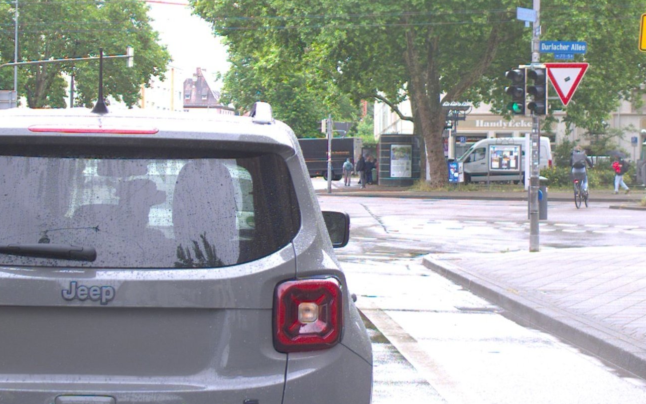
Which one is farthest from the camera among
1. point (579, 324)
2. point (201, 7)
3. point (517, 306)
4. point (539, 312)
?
point (201, 7)

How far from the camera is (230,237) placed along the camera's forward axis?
16.5 ft

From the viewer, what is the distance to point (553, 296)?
18.7 meters

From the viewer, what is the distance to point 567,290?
19283 millimetres

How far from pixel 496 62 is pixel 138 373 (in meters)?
72.5

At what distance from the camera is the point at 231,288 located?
4.96 m

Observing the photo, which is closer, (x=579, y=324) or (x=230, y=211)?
(x=230, y=211)

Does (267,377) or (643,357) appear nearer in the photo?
(267,377)

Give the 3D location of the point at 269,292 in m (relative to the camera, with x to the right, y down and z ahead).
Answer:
(-0.16, 0.26, 5.05)

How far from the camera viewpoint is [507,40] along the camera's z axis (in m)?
76.3

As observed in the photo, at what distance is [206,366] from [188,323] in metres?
0.13

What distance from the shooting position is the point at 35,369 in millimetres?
4911

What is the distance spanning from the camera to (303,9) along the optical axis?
7108 cm

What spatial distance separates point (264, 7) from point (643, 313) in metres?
58.0

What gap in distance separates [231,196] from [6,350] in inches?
30.9

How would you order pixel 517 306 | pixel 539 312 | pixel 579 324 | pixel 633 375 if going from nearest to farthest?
pixel 633 375 < pixel 579 324 < pixel 539 312 < pixel 517 306

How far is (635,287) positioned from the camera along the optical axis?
19552mm

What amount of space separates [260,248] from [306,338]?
0.31 m

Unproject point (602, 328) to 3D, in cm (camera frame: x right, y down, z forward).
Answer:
(242, 109, 1499)

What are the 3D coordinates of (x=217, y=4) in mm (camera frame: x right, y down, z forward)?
(-4622, -8604, 75226)

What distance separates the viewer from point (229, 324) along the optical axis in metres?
4.99

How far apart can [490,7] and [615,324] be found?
183ft
